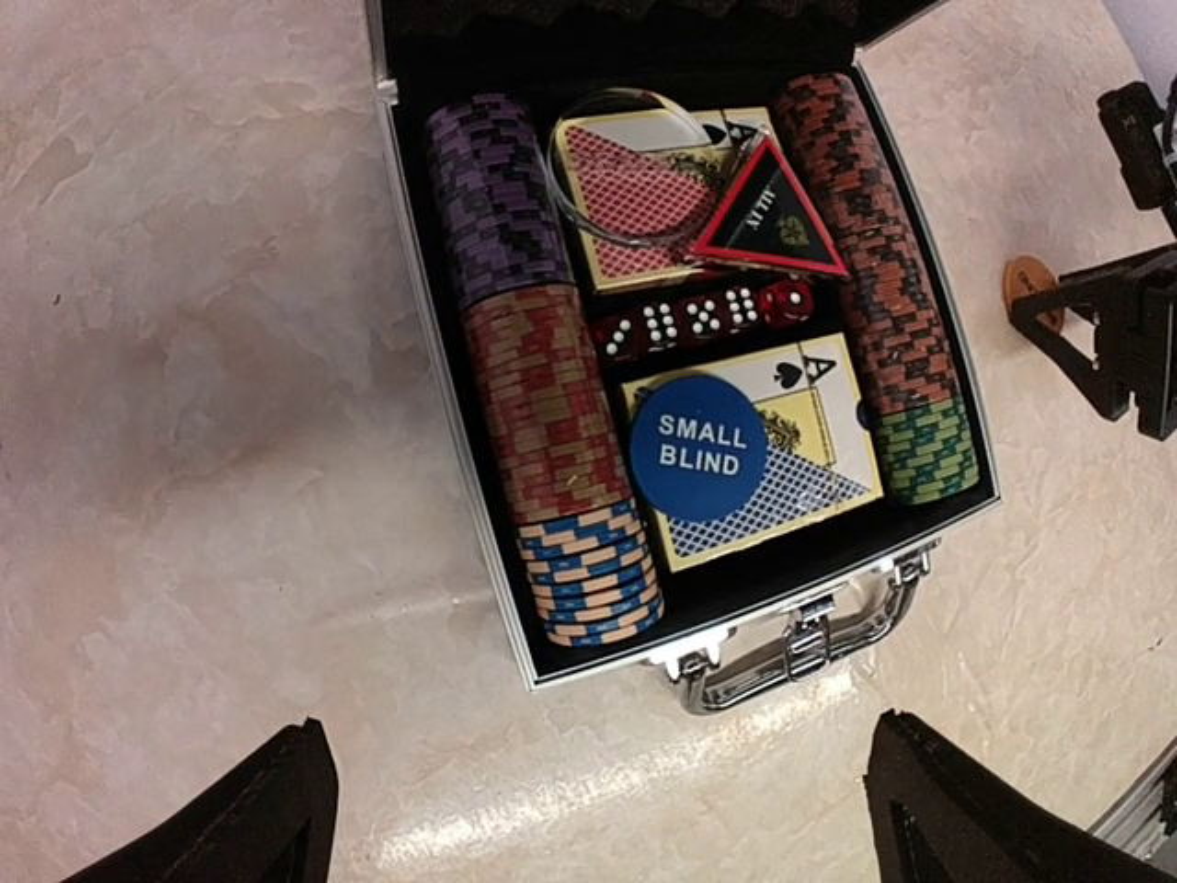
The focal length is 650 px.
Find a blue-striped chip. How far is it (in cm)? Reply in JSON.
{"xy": [534, 532], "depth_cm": 18.9}
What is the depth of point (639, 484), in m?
0.206
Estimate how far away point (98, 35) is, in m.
0.201
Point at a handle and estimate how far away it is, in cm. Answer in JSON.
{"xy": [815, 642], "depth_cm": 22.8}
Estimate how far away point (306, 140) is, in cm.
22.0
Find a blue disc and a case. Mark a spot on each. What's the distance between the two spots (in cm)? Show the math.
Blue disc: pixel (696, 442), depth ≈ 21.1 cm
Case: pixel (444, 54), depth ≈ 18.9 cm
Difference across the image ≈ 15.6 cm
Depth difference = 21.1 - 18.9 = 2.2 cm
Distance = √(difference across the image² + depth difference²) = √(15.6² + 2.2²) = 15.8 cm
